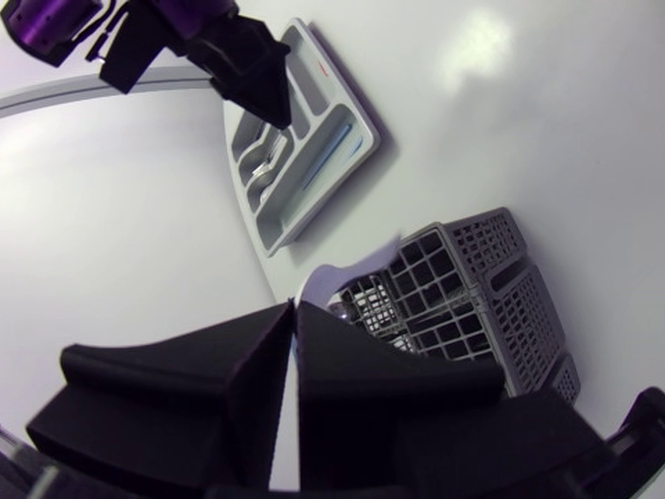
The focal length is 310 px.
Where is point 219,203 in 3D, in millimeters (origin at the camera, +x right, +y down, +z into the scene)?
(-327, -133, 863)

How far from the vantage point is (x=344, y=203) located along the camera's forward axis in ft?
1.542

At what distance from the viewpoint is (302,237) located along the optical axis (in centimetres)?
59.6

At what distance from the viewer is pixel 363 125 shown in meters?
0.350

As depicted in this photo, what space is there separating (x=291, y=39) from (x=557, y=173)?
45.2 centimetres

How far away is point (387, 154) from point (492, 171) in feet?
0.473

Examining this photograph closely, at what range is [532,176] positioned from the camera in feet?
0.774

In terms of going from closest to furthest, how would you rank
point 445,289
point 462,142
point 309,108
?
point 445,289 → point 462,142 → point 309,108

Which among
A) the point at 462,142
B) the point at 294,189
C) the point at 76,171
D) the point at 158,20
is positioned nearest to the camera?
the point at 158,20

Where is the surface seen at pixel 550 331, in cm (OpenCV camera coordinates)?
(19.3, 7.6, 22.2)

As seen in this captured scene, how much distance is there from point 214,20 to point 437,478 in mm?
223

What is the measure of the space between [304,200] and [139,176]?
57.6 cm

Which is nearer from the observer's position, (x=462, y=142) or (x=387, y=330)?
(x=387, y=330)

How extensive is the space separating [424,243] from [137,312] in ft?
2.211

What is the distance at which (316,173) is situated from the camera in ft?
1.664

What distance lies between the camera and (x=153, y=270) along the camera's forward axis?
2.250 ft

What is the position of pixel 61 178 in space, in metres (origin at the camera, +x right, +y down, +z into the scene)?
(-0.797, -0.196, 0.654)

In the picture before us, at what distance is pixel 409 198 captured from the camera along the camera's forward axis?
0.364 meters

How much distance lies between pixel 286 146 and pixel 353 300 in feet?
1.127

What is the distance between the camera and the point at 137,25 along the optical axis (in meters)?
0.123

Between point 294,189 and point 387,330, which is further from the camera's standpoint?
point 294,189

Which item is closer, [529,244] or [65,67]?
[529,244]

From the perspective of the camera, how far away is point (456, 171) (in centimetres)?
30.2
